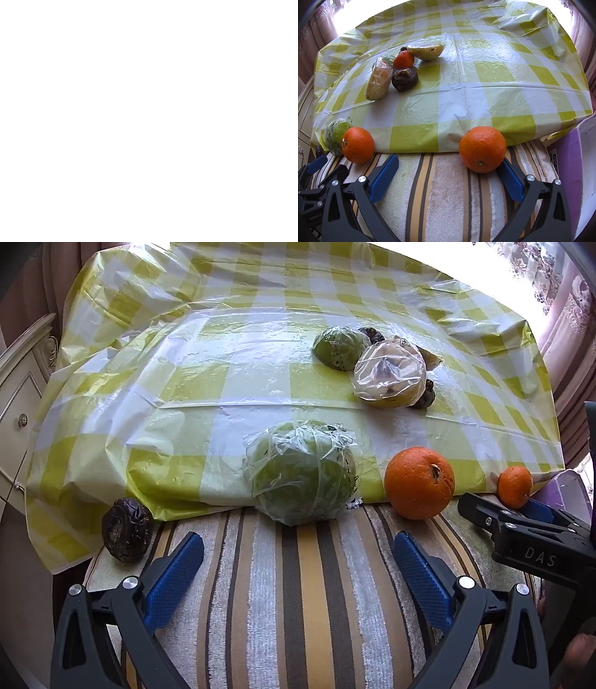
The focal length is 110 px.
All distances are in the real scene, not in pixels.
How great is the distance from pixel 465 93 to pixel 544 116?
0.359ft

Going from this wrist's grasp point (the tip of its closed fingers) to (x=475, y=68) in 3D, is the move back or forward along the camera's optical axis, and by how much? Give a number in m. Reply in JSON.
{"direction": "forward", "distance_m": 0.030}

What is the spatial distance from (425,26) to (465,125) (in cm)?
46.6

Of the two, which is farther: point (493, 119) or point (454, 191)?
point (493, 119)

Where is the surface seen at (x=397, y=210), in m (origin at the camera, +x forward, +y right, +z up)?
(0.068, -0.041, -0.073)

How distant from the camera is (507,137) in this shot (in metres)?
0.108

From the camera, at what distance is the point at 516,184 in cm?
6.3

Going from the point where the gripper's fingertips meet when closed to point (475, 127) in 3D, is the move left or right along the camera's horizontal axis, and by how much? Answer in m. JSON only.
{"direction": "right", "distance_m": 0.023}

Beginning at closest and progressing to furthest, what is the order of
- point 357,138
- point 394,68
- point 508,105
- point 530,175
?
point 530,175
point 357,138
point 508,105
point 394,68

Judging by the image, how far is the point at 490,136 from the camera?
0.082m

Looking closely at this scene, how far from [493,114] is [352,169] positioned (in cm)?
17.9

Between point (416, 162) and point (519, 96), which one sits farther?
point (519, 96)

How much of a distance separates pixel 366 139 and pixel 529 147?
0.185 m

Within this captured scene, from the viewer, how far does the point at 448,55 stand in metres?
0.188

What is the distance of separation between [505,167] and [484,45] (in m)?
0.242

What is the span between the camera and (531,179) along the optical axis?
5.8cm

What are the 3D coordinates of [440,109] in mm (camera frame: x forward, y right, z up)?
(130, -6, 15)

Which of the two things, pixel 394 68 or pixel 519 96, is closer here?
pixel 519 96

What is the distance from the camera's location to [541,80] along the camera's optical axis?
0.446 ft

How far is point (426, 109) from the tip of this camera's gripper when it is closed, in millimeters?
57

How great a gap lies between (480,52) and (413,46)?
0.410 ft

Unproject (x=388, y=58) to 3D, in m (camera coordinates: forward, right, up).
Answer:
(0.169, -0.108, 0.120)

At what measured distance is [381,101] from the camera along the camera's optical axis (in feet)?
0.506

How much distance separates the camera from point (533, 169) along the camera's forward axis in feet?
0.289

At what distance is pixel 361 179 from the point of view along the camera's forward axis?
61mm

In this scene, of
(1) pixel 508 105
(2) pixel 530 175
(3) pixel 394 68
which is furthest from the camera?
(3) pixel 394 68

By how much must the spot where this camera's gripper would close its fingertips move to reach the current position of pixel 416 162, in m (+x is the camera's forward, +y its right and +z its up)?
(-0.027, -0.029, -0.002)
